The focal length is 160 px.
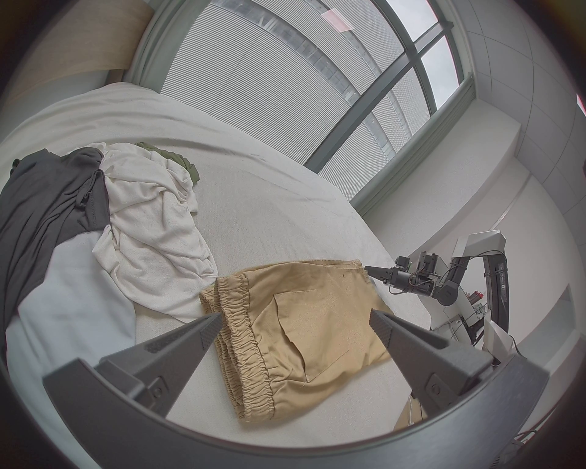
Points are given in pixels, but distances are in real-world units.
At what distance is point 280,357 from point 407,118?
2186 mm

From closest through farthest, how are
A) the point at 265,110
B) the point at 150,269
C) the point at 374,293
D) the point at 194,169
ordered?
the point at 150,269, the point at 194,169, the point at 374,293, the point at 265,110

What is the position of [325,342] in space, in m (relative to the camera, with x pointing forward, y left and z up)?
(0.203, -0.048, -0.156)

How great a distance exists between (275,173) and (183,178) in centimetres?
44.4

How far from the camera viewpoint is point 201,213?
260mm

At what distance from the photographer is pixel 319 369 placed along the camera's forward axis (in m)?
0.158

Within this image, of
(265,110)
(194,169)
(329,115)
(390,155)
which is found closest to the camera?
(194,169)

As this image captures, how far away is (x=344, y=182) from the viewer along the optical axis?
166.8cm

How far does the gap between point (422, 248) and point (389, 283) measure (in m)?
1.749

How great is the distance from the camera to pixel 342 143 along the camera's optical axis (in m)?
1.256

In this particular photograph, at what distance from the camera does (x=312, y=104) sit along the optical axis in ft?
3.371

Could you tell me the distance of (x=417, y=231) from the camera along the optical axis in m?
1.556

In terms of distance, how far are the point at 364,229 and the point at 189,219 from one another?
1.059 metres

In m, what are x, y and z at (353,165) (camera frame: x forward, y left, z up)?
(1.528, -0.637, 0.726)

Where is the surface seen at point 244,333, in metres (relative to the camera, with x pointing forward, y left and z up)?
(0.135, 0.047, -0.095)

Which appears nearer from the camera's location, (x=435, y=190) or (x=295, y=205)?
(x=295, y=205)

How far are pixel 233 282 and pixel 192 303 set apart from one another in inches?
2.52

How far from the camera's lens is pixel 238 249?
265mm

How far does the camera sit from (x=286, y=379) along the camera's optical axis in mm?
124

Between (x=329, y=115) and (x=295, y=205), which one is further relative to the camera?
(x=329, y=115)

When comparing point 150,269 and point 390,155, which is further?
point 390,155

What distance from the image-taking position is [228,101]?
0.819 metres

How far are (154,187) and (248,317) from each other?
0.675 feet
